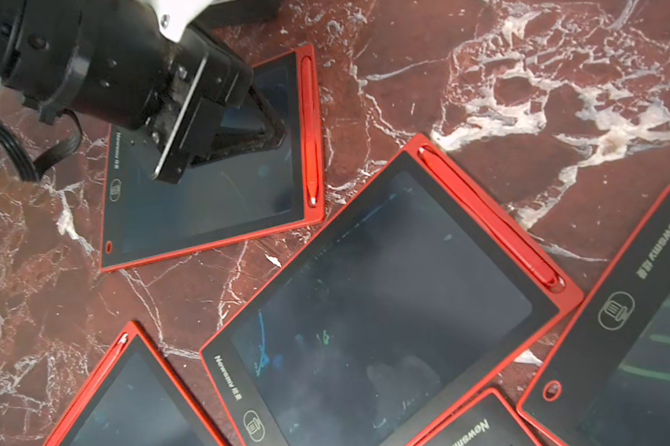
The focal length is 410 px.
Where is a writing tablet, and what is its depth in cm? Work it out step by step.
Pixel: (421, 289)
Edge pixels: (244, 444), (504, 213)
Span in pixels = √((504 − 244)² + (444 − 213)²) = 348 px
Physical span ≈ 22.4 cm
Distance = focal length × physical span / span in pixels = 410 × 22.4 / 348 = 26.4 cm
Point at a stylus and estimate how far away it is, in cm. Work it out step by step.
Pixel: (454, 182)
Edge pixels: (418, 148), (560, 290)
Span in pixels = √((560 − 418)² + (290 − 148)²) = 201 px
Physical span ≈ 12.3 cm
Distance = focal length × physical span / span in pixels = 410 × 12.3 / 201 = 25.1 cm
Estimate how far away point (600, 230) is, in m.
0.234
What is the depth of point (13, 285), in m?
0.421
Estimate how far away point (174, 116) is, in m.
0.198
